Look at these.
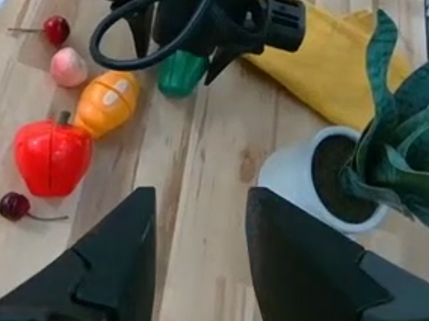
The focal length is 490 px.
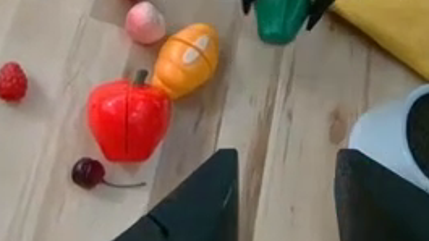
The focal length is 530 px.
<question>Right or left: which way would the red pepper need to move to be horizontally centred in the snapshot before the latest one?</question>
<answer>right</answer>
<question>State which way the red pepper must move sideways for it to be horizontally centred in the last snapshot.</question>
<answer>right</answer>
